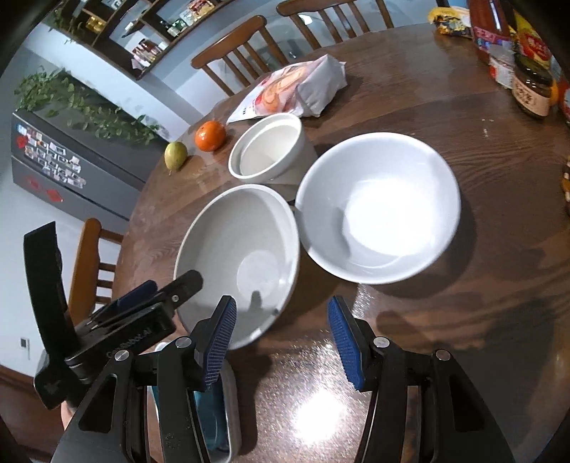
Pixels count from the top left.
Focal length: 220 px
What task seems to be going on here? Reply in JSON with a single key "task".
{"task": "handling white bowls on a wooden table with robot grippers"}
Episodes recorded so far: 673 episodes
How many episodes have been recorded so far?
So far, 673 episodes have been recorded.
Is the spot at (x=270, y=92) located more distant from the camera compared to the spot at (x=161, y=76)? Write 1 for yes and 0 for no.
0
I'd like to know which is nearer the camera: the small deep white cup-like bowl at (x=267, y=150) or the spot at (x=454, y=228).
The spot at (x=454, y=228) is closest.
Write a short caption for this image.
Robot grippers at work among white bowls on a wooden table.
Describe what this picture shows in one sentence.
Black robot grippers reach over a dark wooden table holding several white bowls, a packet, small round fruit-like items and some jars, with chairs in the background.
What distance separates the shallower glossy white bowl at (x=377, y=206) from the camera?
It's 17.5cm away.
